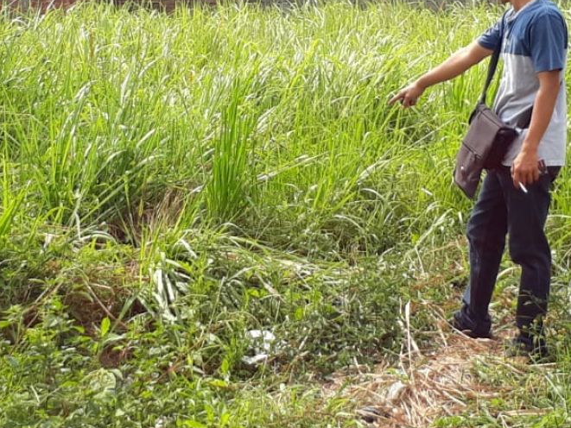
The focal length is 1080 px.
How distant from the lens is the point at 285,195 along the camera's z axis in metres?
5.05

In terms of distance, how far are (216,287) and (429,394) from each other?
0.97m

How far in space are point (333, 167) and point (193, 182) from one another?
72cm

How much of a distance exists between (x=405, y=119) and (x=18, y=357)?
3358mm

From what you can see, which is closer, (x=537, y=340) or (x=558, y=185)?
(x=537, y=340)

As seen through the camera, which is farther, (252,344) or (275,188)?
(275,188)

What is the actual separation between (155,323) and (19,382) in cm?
93

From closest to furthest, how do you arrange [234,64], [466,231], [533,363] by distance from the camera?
[533,363]
[466,231]
[234,64]

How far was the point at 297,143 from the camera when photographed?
5.48 m

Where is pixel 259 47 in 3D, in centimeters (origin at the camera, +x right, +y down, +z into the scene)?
(-17, -107, 699)

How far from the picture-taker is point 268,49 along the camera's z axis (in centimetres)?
706

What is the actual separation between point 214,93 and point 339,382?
213 centimetres

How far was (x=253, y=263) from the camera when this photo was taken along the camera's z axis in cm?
447

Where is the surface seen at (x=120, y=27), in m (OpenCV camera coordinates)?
(-1.10, -1.25, 7.17)

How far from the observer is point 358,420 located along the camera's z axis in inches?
138

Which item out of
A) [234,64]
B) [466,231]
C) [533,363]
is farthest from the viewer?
[234,64]

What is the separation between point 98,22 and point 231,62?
153cm

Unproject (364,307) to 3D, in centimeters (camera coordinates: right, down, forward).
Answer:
(31, 36, 424)

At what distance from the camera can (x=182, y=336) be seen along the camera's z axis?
3.94m

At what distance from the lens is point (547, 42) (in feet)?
12.4

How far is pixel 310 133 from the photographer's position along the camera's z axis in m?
5.67

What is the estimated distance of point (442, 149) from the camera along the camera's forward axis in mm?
5604

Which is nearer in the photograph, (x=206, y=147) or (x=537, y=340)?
(x=537, y=340)
